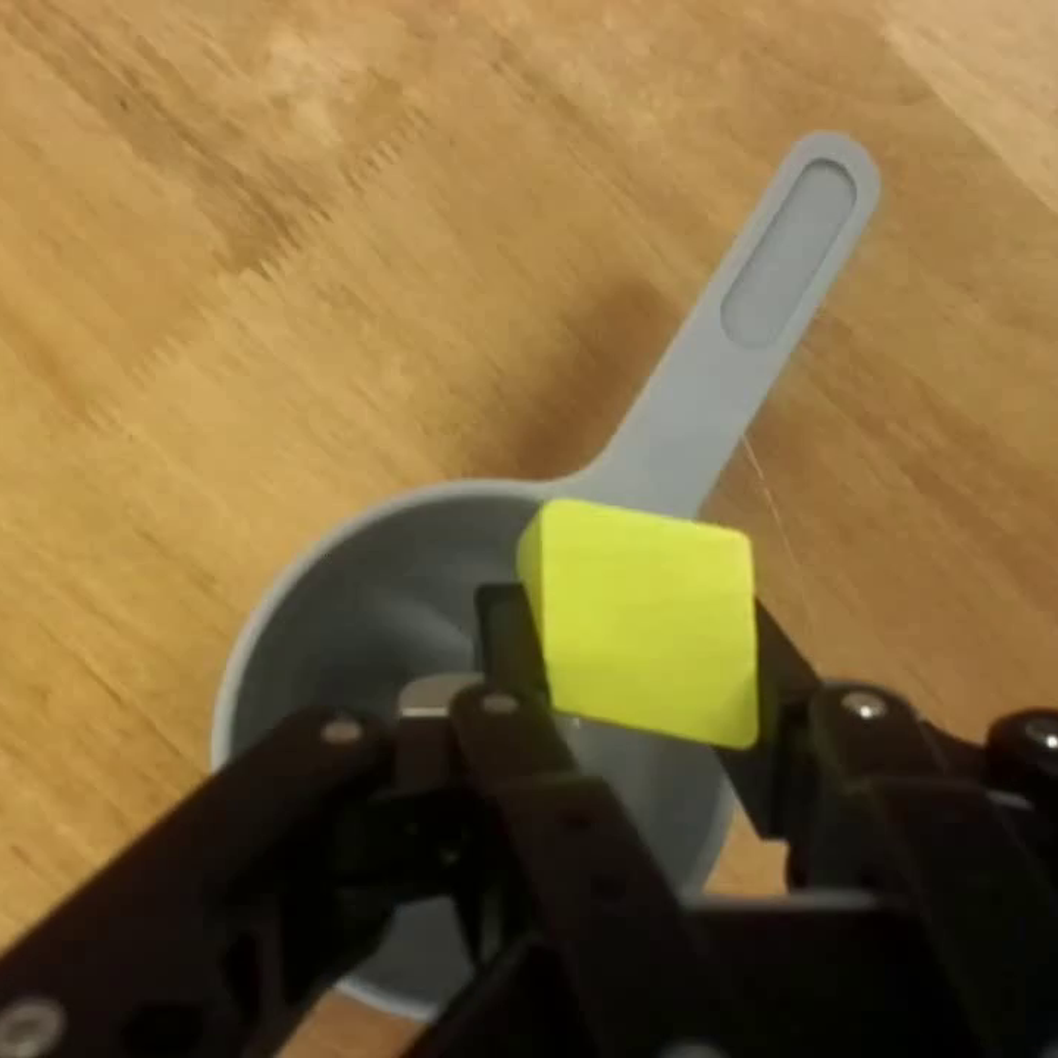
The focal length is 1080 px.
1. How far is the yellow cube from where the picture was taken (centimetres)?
14.8 cm.
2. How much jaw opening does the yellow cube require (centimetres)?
That'd be about 3.2 cm.
